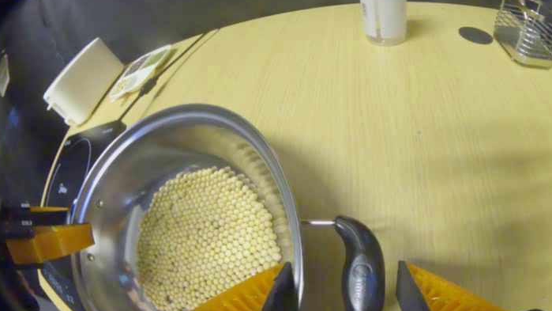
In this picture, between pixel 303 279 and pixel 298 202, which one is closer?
pixel 303 279

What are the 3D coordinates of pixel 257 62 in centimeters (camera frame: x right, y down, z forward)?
(-3.4, -15.5, 35.8)

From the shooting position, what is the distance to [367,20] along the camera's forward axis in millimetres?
279

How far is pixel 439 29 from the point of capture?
28.6 centimetres

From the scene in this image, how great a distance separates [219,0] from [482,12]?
0.53 metres

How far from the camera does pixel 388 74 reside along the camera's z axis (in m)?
0.26

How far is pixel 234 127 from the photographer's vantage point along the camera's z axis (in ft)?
0.63

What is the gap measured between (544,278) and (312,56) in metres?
0.40

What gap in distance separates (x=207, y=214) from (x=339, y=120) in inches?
6.75

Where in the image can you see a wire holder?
[530,30]

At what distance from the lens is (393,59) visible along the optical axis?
0.27m

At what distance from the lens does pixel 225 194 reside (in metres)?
0.25

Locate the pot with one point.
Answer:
[173,145]

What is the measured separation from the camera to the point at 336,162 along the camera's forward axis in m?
0.23

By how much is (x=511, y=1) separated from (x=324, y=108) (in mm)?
335

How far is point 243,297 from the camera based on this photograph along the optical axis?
4.23 inches

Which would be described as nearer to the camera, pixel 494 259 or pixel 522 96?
pixel 494 259

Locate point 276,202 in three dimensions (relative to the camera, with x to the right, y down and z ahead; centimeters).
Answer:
(-0.1, 4.4, 20.8)
